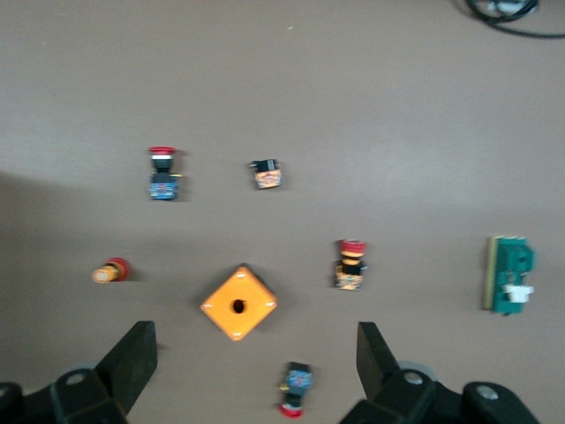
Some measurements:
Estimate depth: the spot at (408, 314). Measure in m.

roughly 0.560 m

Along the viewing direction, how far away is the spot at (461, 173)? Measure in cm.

roughly 54.5 cm

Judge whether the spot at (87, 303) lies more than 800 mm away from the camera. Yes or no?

no

